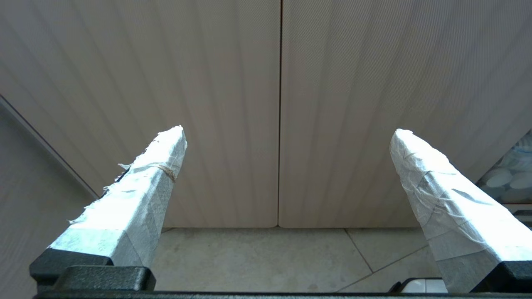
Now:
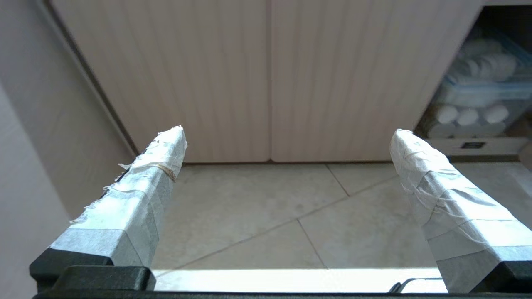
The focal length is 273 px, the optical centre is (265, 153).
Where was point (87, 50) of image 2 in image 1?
[38, 120]
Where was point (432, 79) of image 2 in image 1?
[493, 153]
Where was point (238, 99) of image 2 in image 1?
[239, 171]
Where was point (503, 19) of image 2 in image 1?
out of view
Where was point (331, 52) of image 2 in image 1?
[365, 126]
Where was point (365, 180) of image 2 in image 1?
[392, 250]
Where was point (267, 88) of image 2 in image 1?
[276, 162]
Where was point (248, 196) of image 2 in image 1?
[251, 271]
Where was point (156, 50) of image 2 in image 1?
[129, 122]
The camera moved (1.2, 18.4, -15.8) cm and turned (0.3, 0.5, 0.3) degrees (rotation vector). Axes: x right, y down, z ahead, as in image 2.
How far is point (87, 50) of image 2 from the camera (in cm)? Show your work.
In image 1: (38, 120)
Lens distortion: small
Without the rotation = (38, 120) rotated by (-0.3, -0.5, -0.3) degrees = (34, 122)
Shift in y = 122 - 50 = 72 px
Pixels from centre = 122 - 153 = -31 px
Depth = (focal length * move down - pixels from centre * move ahead) / shift = (273 * 18.4 - (-31) * (-15.8)) / 72 = (5023.2 - 489.8) / 72 = 4533.4 / 72 = 63.0 cm
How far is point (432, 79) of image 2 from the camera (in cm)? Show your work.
In image 1: (493, 153)
Lens distortion: small
Without the rotation = (493, 153) rotated by (-0.3, -0.5, -0.3) degrees = (489, 153)
Shift in y = 153 - 79 = 74 px
Pixels from centre = 153 - 153 = 0 px
Depth = (focal length * move down - pixels from centre * move ahead) / shift = (273 * 18.4 - 0 * (-15.8)) / 74 = (5023.2 - 0) / 74 = 5023.2 / 74 = 67.9 cm
